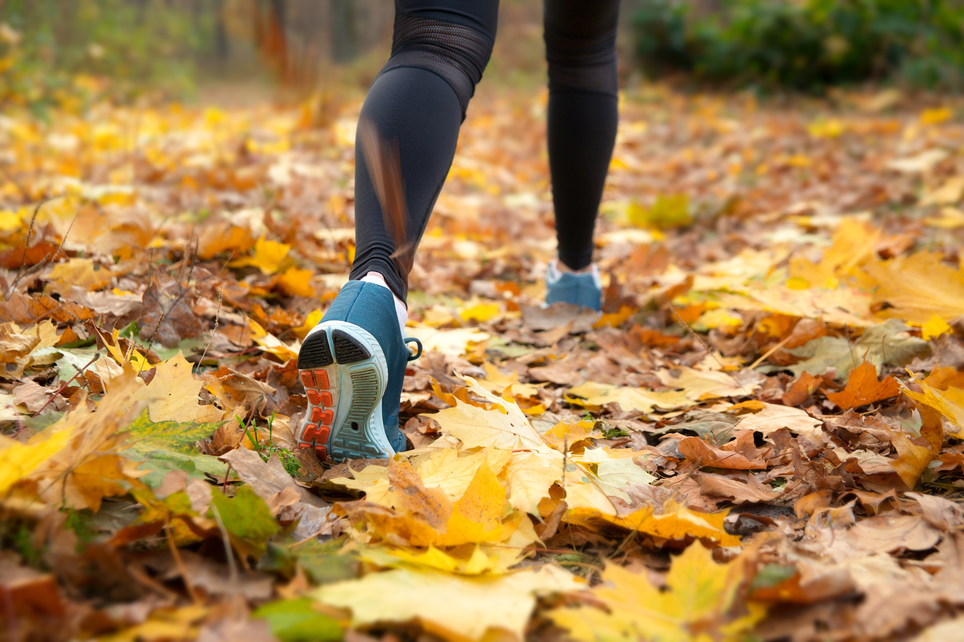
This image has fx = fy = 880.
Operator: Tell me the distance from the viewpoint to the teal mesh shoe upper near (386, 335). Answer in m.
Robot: 0.999
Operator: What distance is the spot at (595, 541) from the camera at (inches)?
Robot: 36.7
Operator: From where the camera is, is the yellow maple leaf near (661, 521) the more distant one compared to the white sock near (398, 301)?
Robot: no
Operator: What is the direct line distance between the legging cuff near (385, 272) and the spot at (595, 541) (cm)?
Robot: 38.1
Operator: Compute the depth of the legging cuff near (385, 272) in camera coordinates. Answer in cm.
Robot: 102.2
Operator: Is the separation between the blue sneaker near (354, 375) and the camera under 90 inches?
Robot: yes
